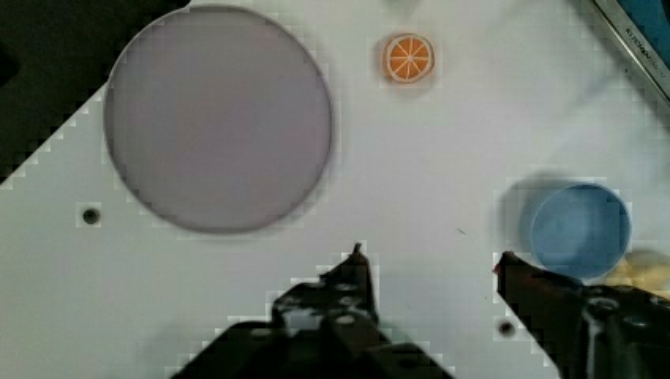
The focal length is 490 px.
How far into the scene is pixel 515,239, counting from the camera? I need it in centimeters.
54.8 centimeters or so.

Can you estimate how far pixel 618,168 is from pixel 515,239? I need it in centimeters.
Roughly 14.2 centimeters.

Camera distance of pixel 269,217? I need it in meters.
Looks like 0.522 meters.

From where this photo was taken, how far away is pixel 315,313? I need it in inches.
About 4.5 inches.

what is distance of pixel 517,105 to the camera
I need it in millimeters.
552 millimeters.

